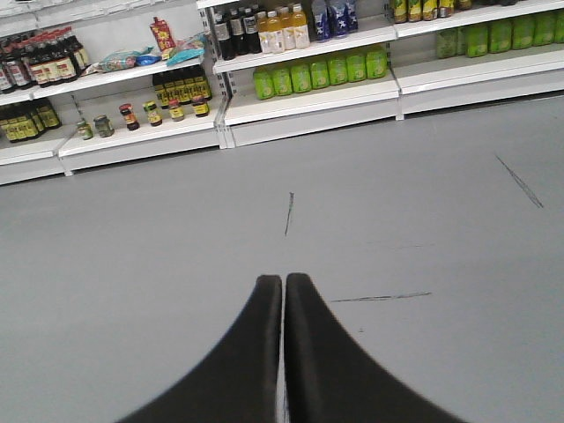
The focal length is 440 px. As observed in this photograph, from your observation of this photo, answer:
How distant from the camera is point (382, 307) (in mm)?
1250

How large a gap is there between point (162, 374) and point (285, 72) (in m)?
1.622

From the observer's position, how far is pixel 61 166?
2.457 metres

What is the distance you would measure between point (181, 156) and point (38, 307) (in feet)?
3.506

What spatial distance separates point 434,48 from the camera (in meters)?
2.367

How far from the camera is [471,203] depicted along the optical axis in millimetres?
1557

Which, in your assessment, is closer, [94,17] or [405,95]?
[405,95]

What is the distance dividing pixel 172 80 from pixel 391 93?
119.7 centimetres

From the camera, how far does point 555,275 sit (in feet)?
4.016

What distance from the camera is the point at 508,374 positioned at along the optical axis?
101.9cm

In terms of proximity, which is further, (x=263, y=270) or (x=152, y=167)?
(x=152, y=167)

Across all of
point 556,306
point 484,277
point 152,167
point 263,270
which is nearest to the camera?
point 556,306

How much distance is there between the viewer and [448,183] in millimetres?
1683

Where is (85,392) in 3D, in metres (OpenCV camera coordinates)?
(-0.539, 0.537, 1.218)

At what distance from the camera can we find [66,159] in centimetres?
242.5

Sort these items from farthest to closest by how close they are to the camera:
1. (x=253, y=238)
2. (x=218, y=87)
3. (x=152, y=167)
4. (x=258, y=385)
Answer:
(x=218, y=87) → (x=152, y=167) → (x=253, y=238) → (x=258, y=385)

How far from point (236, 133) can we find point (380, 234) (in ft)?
3.544

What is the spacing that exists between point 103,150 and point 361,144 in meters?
1.383

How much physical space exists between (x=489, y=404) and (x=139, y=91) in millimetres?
2358

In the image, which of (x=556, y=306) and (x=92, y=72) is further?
(x=92, y=72)

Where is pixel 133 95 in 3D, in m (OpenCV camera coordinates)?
(-0.878, -0.619, 2.621)

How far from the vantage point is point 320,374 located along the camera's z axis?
0.233 feet

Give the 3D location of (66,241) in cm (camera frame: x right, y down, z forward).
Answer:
(-92.4, 18.7, 190.0)
